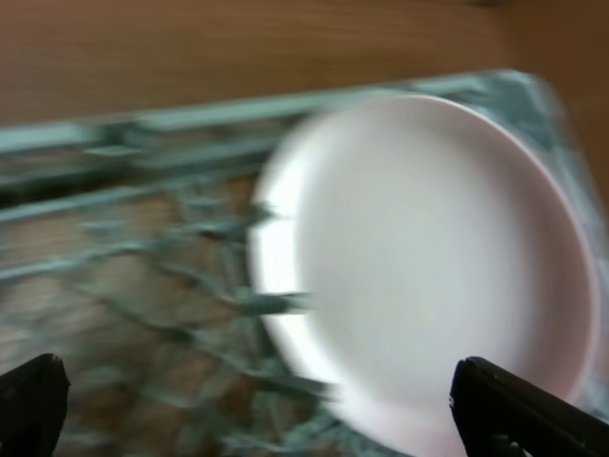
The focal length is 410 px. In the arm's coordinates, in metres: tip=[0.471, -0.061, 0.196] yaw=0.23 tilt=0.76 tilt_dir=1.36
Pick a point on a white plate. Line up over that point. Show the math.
White plate: at (421, 235)
Spot straight below the gripper: (147, 344)
Offset right in the image: about 0.185 m
Offset up in the image: about 0.080 m
Image right, in the arm's axes = (cos(yaw), sin(yaw)) = (cos(0.23), sin(0.23)) = (0.974, 0.228)
Image up, in the arm's axes = (-sin(yaw), cos(yaw)) = (-0.228, 0.974)
Move = offset right * image right + offset up * image up = 0.185 * (0.974, 0.228) + 0.080 * (-0.228, 0.974) = (0.162, 0.120) m
New position = tip + move = (0.471, -0.061) + (0.162, 0.120) = (0.633, 0.059) m
Distance to move = sqrt(0.162^2 + 0.120^2) = 0.202 m
Lined up before the move (within 0.02 m)? 0.202 >= 0.02, so no
